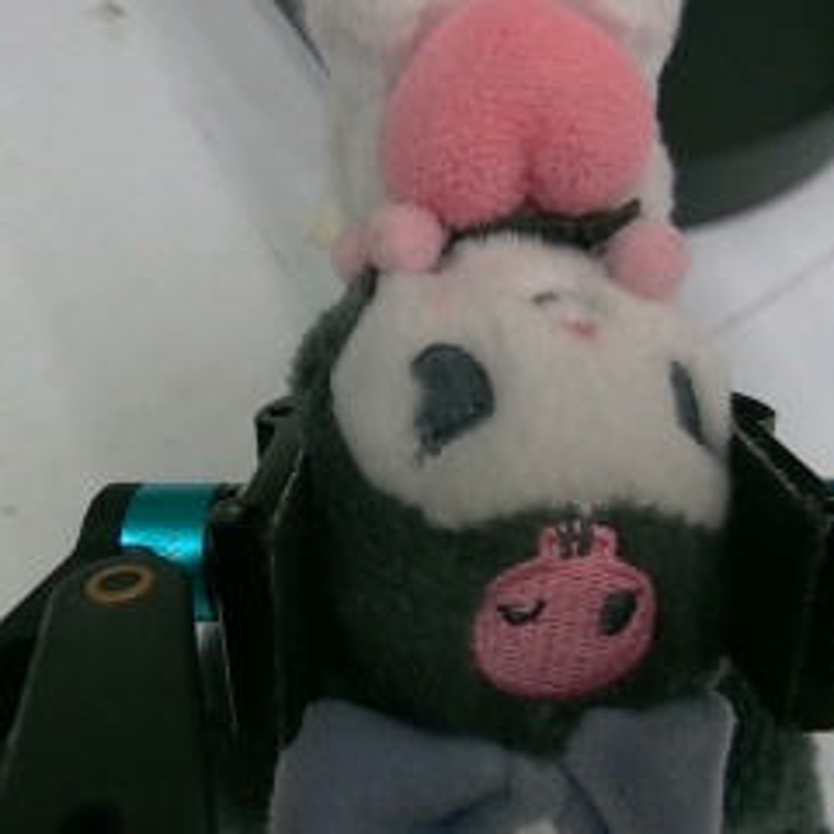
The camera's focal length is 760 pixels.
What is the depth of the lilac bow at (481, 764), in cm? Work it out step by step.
True size: about 3.9 cm
Opposite edges: (279, 764), (724, 764)
Size in pixels = 724 - 279 = 445 px
Depth = focal length * true size / size in pixels = 760 * 3.9 / 445 = 6.7 cm
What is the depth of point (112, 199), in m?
0.190
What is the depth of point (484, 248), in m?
0.071
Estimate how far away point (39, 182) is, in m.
0.193
